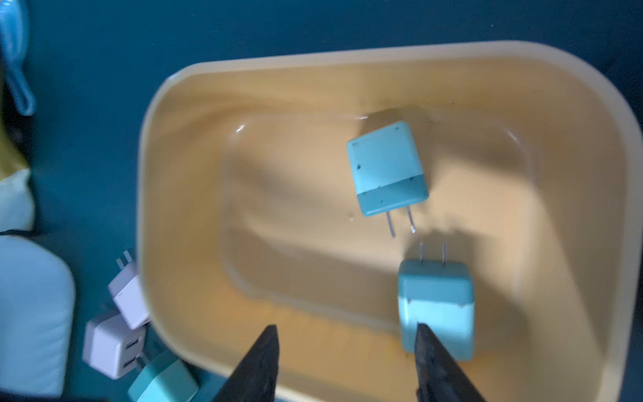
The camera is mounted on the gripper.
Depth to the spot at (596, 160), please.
It's 0.102 metres away.

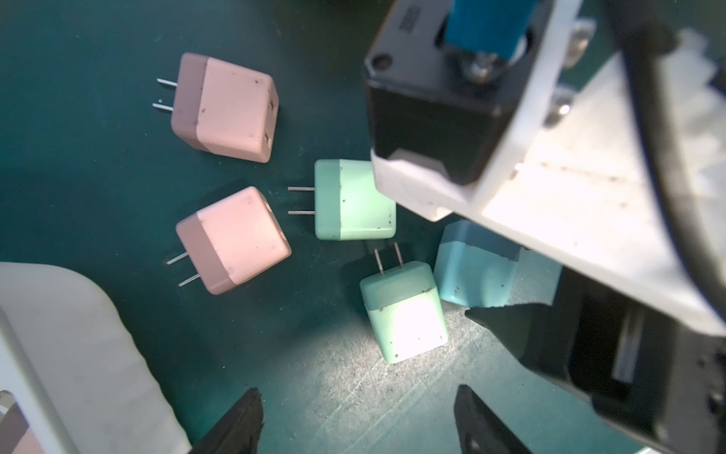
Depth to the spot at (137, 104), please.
It's 0.149 metres away.

